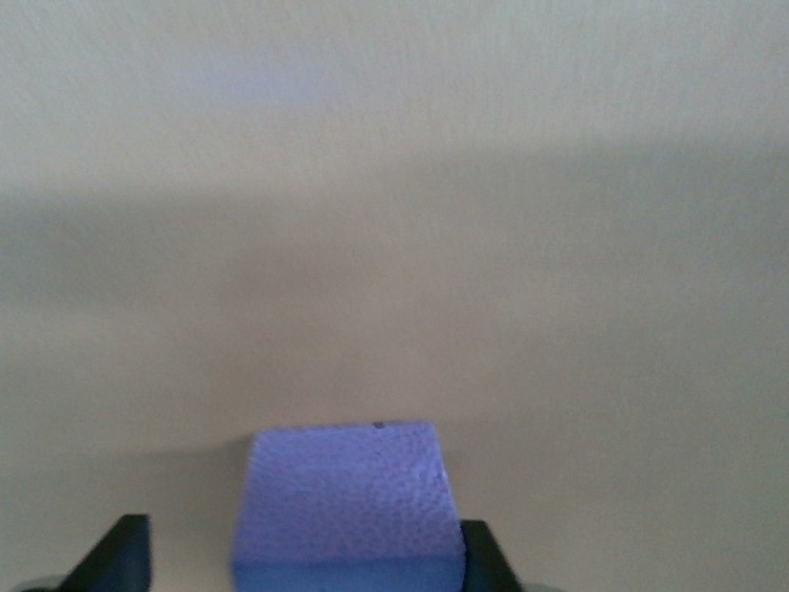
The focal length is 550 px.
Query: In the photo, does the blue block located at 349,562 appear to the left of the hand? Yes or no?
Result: No.
